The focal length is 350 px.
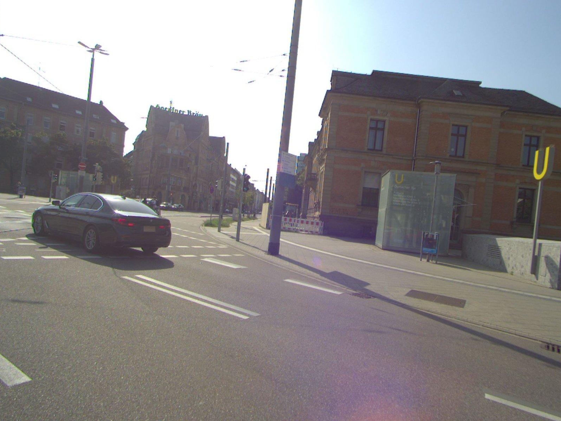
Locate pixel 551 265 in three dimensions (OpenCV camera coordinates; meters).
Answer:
(8.61, 1.67, 10.88)

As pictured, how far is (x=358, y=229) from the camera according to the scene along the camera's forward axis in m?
27.3

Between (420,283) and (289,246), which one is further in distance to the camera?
(289,246)

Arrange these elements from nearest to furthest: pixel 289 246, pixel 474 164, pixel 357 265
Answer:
1. pixel 357 265
2. pixel 289 246
3. pixel 474 164

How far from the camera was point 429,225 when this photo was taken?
18.3 metres

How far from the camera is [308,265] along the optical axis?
11308 millimetres

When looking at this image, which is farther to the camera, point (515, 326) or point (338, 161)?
point (338, 161)

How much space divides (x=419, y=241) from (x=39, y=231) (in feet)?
54.6

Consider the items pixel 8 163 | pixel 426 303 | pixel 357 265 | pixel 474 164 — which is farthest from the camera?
pixel 8 163

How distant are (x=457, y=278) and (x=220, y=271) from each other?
7731 millimetres

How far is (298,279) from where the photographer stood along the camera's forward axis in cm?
902

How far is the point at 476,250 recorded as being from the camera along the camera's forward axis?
16623 millimetres

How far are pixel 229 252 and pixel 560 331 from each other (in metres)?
9.48

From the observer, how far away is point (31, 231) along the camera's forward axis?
11221 millimetres

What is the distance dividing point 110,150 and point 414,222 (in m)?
61.8

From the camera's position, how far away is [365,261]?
13080 millimetres

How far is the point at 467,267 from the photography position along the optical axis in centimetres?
1410

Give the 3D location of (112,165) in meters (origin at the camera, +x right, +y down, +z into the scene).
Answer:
(-32.43, -8.26, 67.14)

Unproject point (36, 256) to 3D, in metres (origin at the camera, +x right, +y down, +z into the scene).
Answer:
(-5.23, 0.95, 7.43)

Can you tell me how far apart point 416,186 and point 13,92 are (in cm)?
7354

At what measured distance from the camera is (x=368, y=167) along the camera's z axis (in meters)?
27.4

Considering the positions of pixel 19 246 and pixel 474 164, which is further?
pixel 474 164

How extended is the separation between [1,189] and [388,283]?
7324 cm
